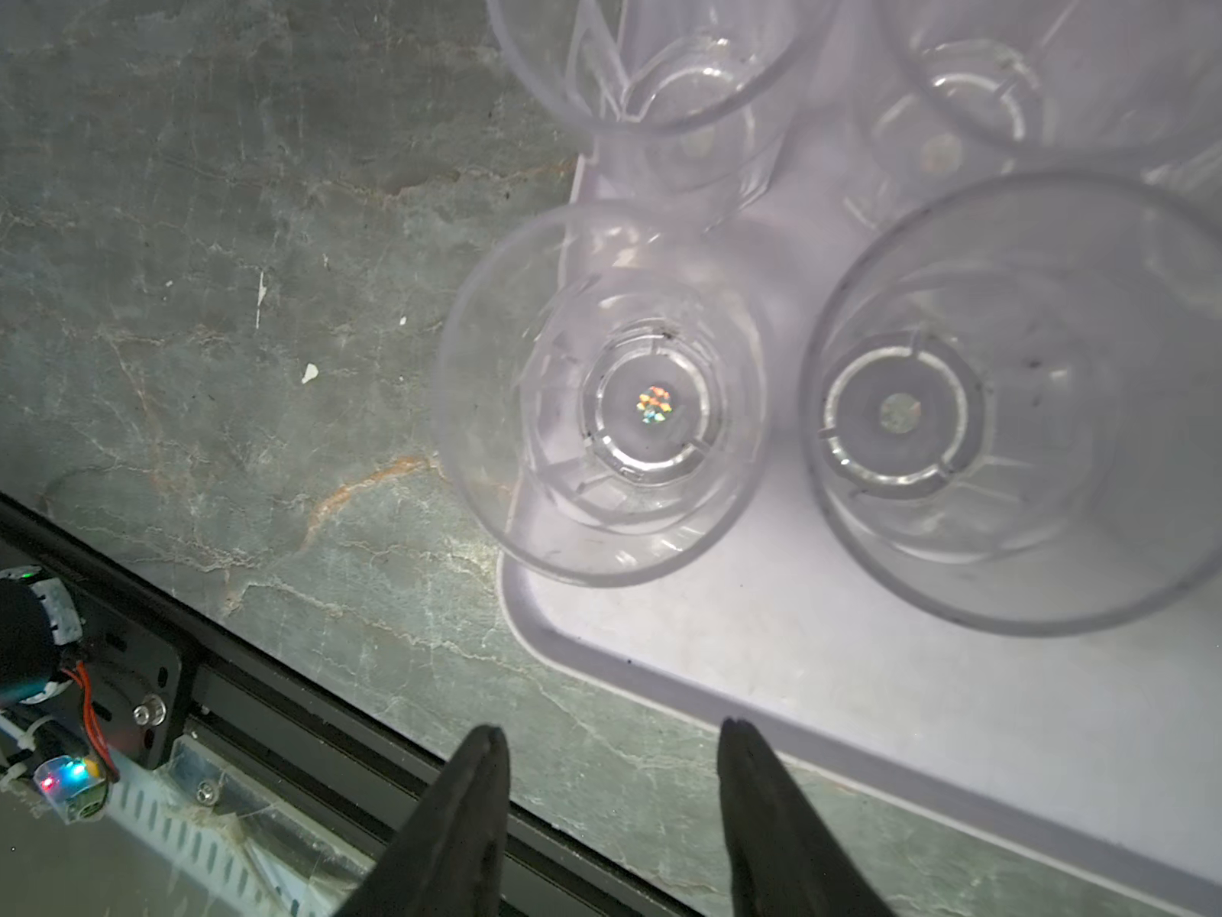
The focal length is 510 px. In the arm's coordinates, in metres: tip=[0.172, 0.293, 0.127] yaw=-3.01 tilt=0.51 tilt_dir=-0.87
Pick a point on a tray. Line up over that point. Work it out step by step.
Tray: at (1149, 753)
Where the gripper would land: (689, 575)
Offset right in the picture ≈ 0.153 m
Offset up in the picture ≈ -0.046 m
Picture right, in the arm's axes = (cos(yaw), sin(yaw)) = (cos(-3.01), sin(-3.01)) = (-0.991, -0.131)
Picture up, in the arm's axes = (-sin(yaw), cos(yaw)) = (0.131, -0.991)
Move = offset right × picture right + offset up × picture up = 0.153 × (-0.991, -0.131) + (-0.046) × (0.131, -0.991) = (-0.158, 0.026) m
Target = tip + move = (0.172, 0.293) + (-0.158, 0.026) = (0.014, 0.319) m
Length of the move = √((-0.158)² + 0.026²) = 0.160 m
Lined up before moving (within 0.02 m)? 0.160 ≥ 0.02, so no
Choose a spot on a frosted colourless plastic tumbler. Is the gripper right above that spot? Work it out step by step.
Frosted colourless plastic tumbler: at (1047, 434)
Where the gripper would land: (689, 575)
Offset right in the picture ≈ 0.121 m
Offset up in the picture ≈ 0.054 m
Picture right, in the arm's axes = (cos(yaw), sin(yaw)) = (cos(-3.01), sin(-3.01)) = (-0.991, -0.131)
Picture up, in the arm's axes = (-sin(yaw), cos(yaw)) = (0.131, -0.991)
Move = offset right × picture right + offset up × picture up = 0.121 × (-0.991, -0.131) + 0.054 × (0.131, -0.991) = (-0.113, -0.069) m
Target = tip + move = (0.172, 0.293) + (-0.113, -0.069) = (0.059, 0.224) m
Length of the move = √((-0.113)² + (-0.069)²) = 0.132 m
Lined up (within 0.02 m)? 0.132 ≥ 0.02, so no
